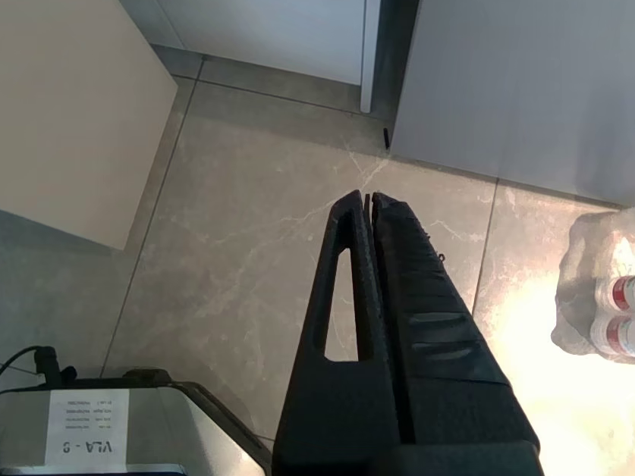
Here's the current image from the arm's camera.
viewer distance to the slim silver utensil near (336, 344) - Not in the image.
pixel (375, 108) → pixel (63, 291) length - 631 millimeters.
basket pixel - No basket visible.
measured depth of pixel (104, 325) - 839 millimeters.
floor (x, y) - (238, 240)
